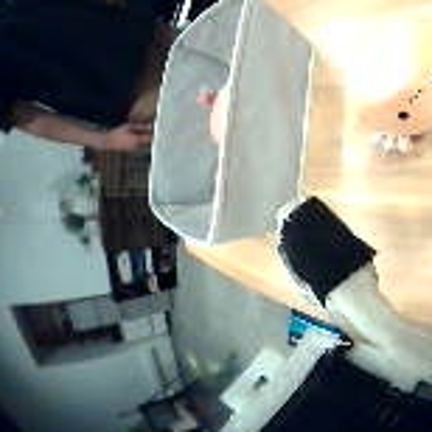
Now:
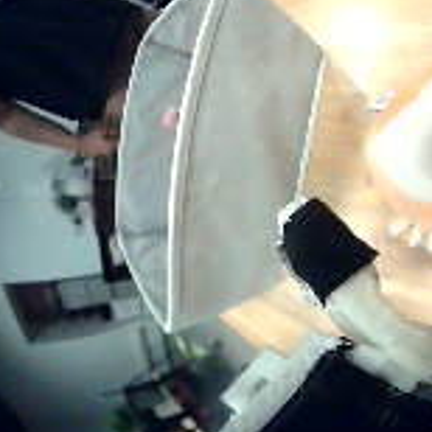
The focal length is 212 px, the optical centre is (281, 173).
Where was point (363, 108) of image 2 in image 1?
[345, 80]
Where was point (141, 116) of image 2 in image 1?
[174, 105]
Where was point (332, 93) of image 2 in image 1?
[323, 75]
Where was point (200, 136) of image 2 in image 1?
[242, 90]
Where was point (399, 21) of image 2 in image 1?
[365, 19]
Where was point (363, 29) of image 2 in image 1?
[340, 29]
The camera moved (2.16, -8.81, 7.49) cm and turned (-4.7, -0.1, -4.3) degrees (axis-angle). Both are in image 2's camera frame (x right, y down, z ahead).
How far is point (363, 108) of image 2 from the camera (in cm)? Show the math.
Same point in image 1: (345, 80)
Lens distortion: too large to triangulate
Depth ≈ 21.5 cm
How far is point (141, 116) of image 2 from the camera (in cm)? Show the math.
Same point in image 1: (174, 105)
Lens distortion: too large to triangulate
Depth ≈ 28.4 cm
